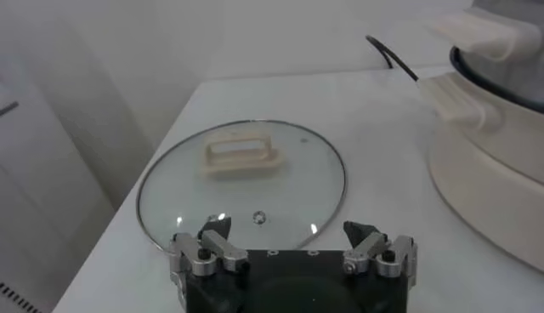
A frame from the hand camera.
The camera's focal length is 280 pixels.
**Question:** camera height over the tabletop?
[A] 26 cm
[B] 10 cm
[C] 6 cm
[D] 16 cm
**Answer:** [A] 26 cm

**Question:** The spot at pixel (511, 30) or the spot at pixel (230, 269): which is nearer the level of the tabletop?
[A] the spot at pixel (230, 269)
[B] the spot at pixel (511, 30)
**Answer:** [A] the spot at pixel (230, 269)

